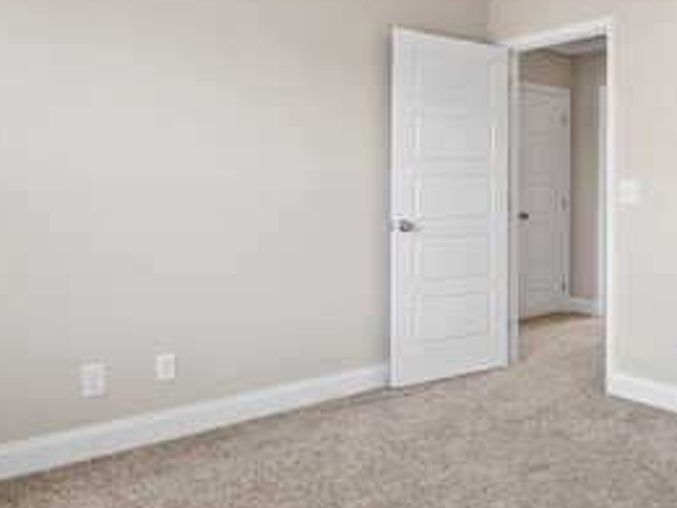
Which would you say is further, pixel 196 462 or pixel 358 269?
pixel 358 269

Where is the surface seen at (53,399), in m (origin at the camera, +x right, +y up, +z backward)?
(-1.10, -0.58, -3.38)

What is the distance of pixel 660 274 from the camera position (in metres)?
3.45

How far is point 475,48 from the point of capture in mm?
4183

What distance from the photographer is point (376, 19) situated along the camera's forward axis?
403 cm

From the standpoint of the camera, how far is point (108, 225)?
343cm

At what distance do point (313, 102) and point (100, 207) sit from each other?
116 cm

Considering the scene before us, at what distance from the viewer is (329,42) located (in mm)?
3898

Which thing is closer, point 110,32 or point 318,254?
point 110,32

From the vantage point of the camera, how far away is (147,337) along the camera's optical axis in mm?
3565

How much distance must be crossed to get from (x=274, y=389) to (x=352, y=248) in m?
0.84

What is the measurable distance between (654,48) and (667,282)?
1.27 m

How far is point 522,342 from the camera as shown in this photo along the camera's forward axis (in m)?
5.14

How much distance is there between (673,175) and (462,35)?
1750 millimetres

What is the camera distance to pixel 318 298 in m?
3.99

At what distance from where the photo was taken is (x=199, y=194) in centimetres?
362

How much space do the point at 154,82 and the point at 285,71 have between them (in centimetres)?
65

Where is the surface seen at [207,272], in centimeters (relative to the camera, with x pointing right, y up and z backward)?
(-57, -7, -368)

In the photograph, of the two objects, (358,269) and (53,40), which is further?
(358,269)

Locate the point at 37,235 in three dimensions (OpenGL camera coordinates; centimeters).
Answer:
(-115, 10, -329)

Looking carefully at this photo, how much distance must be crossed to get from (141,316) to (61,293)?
1.13 ft
